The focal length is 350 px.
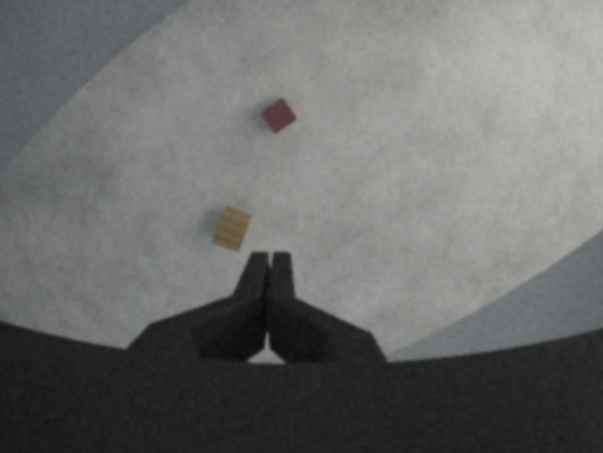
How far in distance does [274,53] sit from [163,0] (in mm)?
1026

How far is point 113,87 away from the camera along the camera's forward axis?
356 mm

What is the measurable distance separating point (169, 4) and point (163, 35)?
0.95m

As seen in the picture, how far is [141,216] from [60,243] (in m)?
0.16

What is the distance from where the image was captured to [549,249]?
1.483 ft

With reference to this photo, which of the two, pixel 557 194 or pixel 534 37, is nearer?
pixel 534 37

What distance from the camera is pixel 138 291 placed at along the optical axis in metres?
0.48

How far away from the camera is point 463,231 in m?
0.44

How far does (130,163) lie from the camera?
1.301ft

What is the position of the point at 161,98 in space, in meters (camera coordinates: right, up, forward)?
(-0.164, 0.146, 0.364)

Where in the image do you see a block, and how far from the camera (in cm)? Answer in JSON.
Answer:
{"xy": [279, 115], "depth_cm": 34.9}

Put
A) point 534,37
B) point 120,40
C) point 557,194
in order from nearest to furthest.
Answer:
point 534,37, point 557,194, point 120,40

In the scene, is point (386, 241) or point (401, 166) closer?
point (401, 166)

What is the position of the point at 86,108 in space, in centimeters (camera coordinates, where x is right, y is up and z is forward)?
(-27.2, 14.3, 36.5)

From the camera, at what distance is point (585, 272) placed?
152.0 cm

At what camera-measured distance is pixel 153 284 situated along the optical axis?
0.47 meters

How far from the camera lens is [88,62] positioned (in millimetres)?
1090

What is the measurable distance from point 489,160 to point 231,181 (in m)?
0.33
